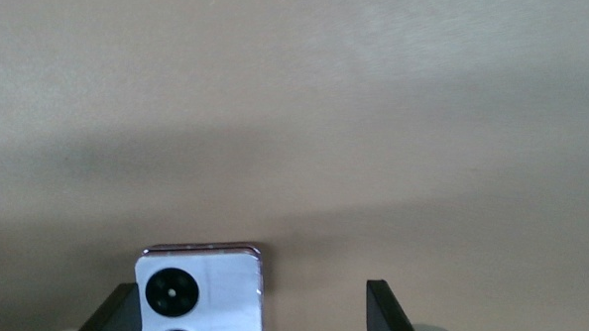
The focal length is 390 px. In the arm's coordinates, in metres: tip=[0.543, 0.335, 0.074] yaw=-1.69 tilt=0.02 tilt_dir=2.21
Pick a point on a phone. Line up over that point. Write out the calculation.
Phone: at (202, 325)
Going straight down, the gripper lands at: (261, 229)
Offset right in the image ≈ -0.036 m
Offset up in the image ≈ -0.055 m
Image right, in the arm's axes = (cos(yaw), sin(yaw)) = (cos(-1.69), sin(-1.69)) = (-0.119, -0.993)
Image up, in the arm's axes = (-sin(yaw), cos(yaw)) = (0.993, -0.119)
Move = offset right × image right + offset up × image up = -0.036 × (-0.119, -0.993) + (-0.055) × (0.993, -0.119) = (-0.050, 0.042) m
New position = tip + move = (0.543, 0.335) + (-0.050, 0.042) = (0.493, 0.377) m
Length of the move = √((-0.050)² + 0.042²) = 0.065 m
Lined up before the move (within 0.02 m)? 0.065 ≥ 0.02, so no
